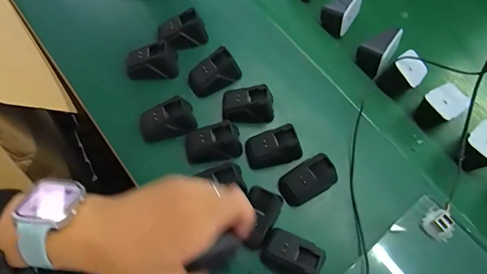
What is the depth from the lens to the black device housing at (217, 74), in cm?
48.5
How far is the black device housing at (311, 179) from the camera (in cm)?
43.1
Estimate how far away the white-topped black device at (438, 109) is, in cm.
48.2
